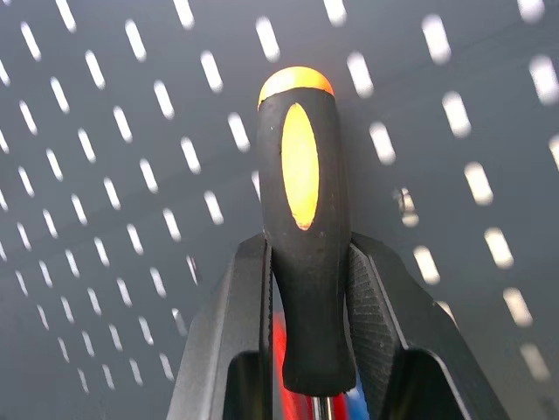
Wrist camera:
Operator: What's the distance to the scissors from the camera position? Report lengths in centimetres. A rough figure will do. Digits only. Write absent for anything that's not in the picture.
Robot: absent
